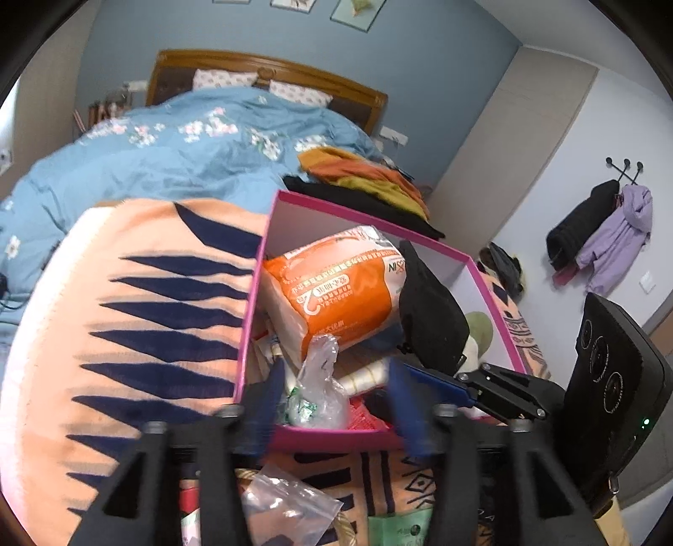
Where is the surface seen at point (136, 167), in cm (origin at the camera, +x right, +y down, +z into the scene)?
(-53.5, -34.4, 46.7)

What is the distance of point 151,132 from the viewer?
75.5cm

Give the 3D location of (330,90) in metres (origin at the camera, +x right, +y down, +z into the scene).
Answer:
(-0.057, -1.467, 1.418)

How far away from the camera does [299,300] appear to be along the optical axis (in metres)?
0.185

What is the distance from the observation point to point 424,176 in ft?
7.020

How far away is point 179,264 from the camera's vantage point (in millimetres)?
280

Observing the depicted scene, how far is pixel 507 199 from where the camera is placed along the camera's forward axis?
1.488 metres

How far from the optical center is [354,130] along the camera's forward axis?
4.259 feet

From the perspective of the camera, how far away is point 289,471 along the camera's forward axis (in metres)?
0.187

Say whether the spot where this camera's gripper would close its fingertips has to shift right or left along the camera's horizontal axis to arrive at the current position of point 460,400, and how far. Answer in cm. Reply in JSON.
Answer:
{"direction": "right", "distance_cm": 7.5}

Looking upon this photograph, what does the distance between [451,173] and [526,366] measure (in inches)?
83.62

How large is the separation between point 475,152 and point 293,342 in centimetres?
233.4

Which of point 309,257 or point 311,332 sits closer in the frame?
point 311,332

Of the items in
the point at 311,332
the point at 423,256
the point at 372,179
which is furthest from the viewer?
the point at 372,179

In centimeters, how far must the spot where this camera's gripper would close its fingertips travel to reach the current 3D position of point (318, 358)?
3.6

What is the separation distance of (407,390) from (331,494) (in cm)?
17.3

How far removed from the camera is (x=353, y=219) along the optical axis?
299 millimetres

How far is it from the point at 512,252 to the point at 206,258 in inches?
70.88

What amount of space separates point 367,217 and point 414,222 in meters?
0.550

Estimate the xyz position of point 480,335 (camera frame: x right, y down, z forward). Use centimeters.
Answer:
(15.1, 4.1, 24.5)

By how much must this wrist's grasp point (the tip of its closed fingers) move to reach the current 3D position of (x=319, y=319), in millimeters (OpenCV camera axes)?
(-13, -19, 51)

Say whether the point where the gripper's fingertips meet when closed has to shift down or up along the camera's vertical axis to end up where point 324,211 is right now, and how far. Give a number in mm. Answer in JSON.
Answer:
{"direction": "up", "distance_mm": 133}

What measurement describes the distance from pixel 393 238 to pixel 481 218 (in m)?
1.820

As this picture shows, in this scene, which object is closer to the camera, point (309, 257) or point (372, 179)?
point (309, 257)

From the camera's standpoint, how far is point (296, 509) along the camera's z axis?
0.448 feet

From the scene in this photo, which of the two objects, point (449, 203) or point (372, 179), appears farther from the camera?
point (449, 203)

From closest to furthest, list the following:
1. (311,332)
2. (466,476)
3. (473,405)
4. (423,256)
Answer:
(466,476) < (473,405) < (311,332) < (423,256)
